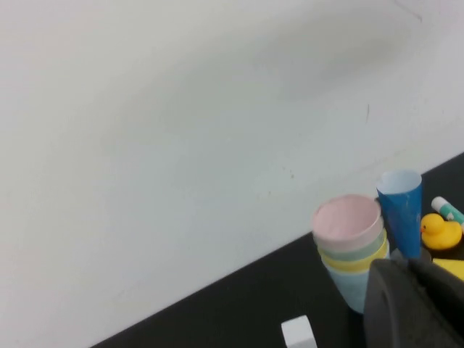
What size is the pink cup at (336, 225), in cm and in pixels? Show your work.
True size ≈ 7.6 cm
Edge pixels: (313, 231), (380, 216)
Size in the image = √((380 − 313)² + (231 − 216)²) = 69 px
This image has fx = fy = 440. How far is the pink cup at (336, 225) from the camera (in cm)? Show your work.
Distance from the camera = focal length × true size / size in the image = 440 × 7.6 / 69 = 48.5 cm
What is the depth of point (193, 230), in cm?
66.1
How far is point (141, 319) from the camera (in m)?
0.68
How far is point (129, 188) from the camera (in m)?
0.60
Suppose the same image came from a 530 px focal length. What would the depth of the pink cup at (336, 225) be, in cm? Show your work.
Distance from the camera = focal length × true size / size in the image = 530 × 7.6 / 69 = 58.4 cm
